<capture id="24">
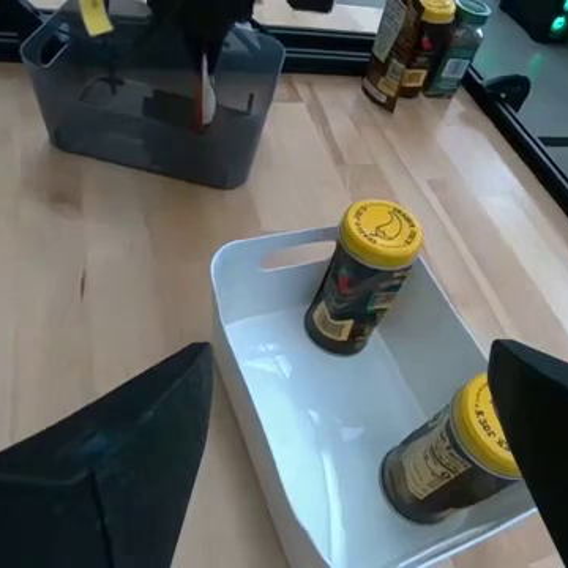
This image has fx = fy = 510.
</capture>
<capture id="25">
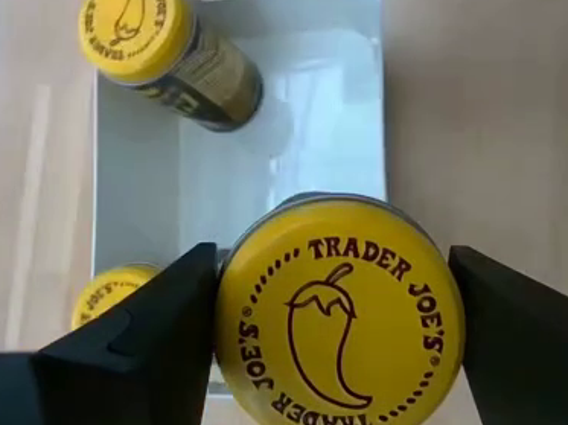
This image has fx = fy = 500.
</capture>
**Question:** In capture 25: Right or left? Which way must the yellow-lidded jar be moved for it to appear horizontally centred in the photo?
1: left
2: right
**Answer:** 2

